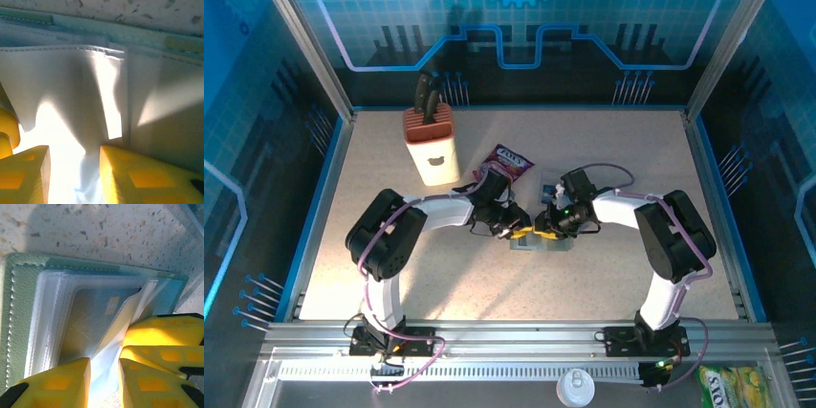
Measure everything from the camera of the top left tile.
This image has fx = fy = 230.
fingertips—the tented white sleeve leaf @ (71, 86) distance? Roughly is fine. about 3 cm
